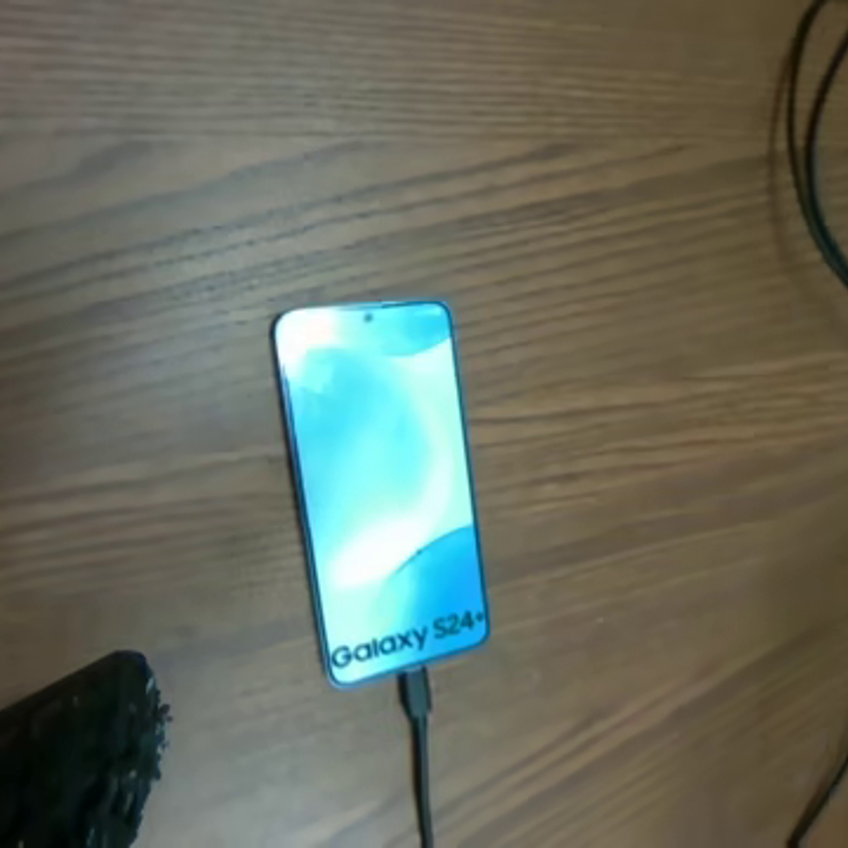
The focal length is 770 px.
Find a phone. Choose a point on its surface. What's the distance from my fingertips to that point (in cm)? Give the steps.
Where the fingertips would meet: pixel (526, 697), depth ~ 9.5 cm
Phone: pixel (368, 363), depth ~ 31.8 cm
Ahead = object depth - fingertip depth = 31.8 - 9.5 = 22.3 cm
Right of the fingertips ~ -6.7 cm
Down from the fingertips ~ -5.9 cm
Distance = sqrt(ahead**2 + right**2 + down**2) = sqrt(22.3**2 + (-6.7)**2 + (-5.9)**2) = 24.0 cm
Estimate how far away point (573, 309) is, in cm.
37.3
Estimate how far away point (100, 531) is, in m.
0.28
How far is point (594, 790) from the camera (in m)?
0.40
